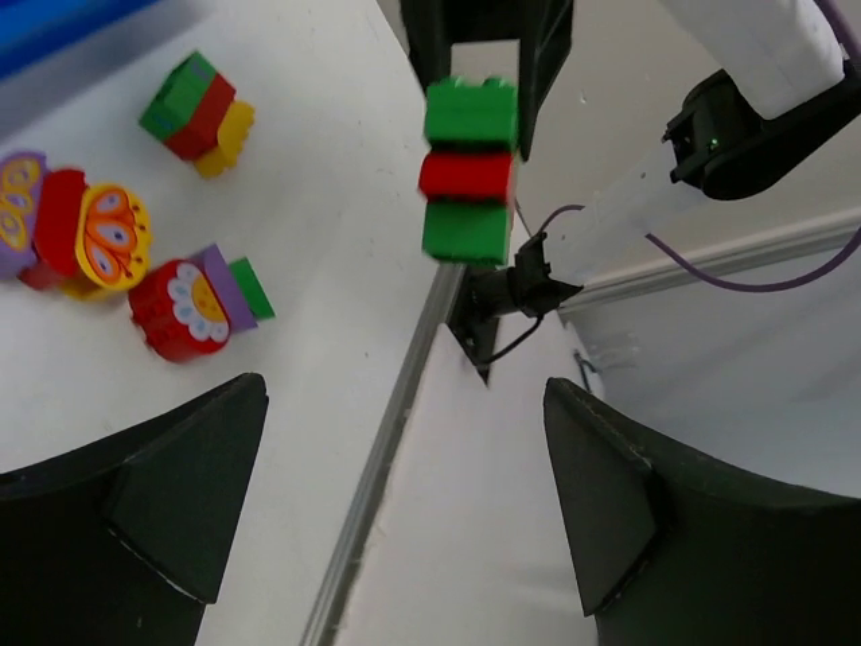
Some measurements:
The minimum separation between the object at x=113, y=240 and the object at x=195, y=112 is 0.07 metres.
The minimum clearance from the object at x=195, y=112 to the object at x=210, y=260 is 0.07 metres.
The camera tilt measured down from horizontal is 30°.
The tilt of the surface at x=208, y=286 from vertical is 90°.
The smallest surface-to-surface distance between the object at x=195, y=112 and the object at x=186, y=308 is 0.07 metres.
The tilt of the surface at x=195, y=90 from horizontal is 3°.
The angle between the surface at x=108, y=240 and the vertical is 89°.
